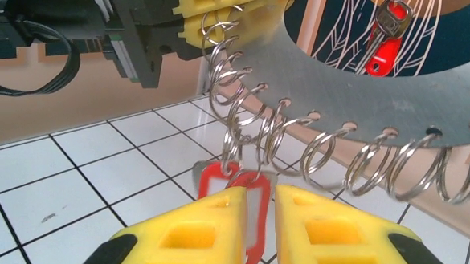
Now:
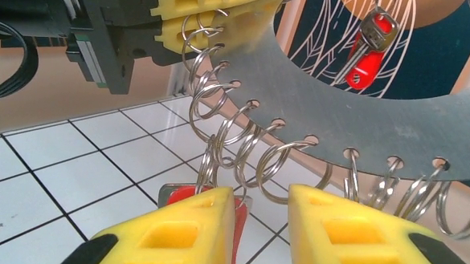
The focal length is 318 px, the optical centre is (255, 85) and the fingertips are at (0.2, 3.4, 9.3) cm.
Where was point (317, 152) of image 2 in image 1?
[319, 126]
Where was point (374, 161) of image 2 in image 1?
[371, 132]
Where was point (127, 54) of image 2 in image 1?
[155, 50]
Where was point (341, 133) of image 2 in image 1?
[342, 109]
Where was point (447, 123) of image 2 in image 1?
[443, 97]
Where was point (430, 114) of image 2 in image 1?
[426, 89]
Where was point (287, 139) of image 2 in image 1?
[292, 116]
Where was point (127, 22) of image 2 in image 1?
[153, 21]
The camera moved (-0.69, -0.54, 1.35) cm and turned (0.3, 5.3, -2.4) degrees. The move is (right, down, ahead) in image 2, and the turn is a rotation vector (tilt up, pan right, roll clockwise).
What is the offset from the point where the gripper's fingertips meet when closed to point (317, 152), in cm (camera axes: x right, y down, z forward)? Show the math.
Same point in image 1: (319, 126)
Lens distortion: small
With the camera's turn undone = (319, 126) rotated by (-0.3, -5.3, 2.4) degrees = (287, 129)
Parallax in x = 287 - 317 = -30 px
Pixels from centre = 287 - 255 = 32 px
Depth = (focal length * move right - pixels from centre * move ahead) / parallax = (318 * (-0.69) - 32 * 1.35) / (-30) = (-219.42 - 43.2) / (-30) = -262.62 / (-30) = 8.8 cm
Right of the camera = (x - centre x) * depth / focal length = (317 - 255) * 8.8 / 318 = 1.7 cm
Down from the camera = (y - centre y) * depth / focal length = (152 - 85) * 8.8 / 318 = 1.9 cm
From the fingertips = (right, down, depth) - fingertips = (1.7, 1.9, 8.8) - (0.2, 3.4, 9.3) = (1.5, -1.5, -0.5) cm
If I closed now, would that point be between the fingertips? maybe
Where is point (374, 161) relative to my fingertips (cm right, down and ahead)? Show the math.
Same point in image 1: (371, 132)
Lens distortion: small
With the camera's turn undone = (371, 132) rotated by (-0.3, -5.3, 2.4) degrees = (337, 136)
Parallax in x = 337 - 374 = -37 px
Pixels from centre = 337 - 255 = 82 px
Depth = (focal length * move right - pixels from centre * move ahead) / parallax = (318 * (-0.69) - 82 * 1.35) / (-37) = (-219.42 - 110.7) / (-37) = -330.12 / (-37) = 8.9 cm
Right of the camera = (x - centre x) * depth / focal length = (374 - 255) * 8.9 / 318 = 3.3 cm
Down from the camera = (y - centre y) * depth / focal length = (161 - 85) * 8.9 / 318 = 2.1 cm
From the fingertips = (right, down, depth) - fingertips = (3.3, 2.1, 8.9) - (0.2, 3.4, 9.3) = (3.1, -1.3, -0.4) cm
If I closed now, would that point be between the fingertips? maybe
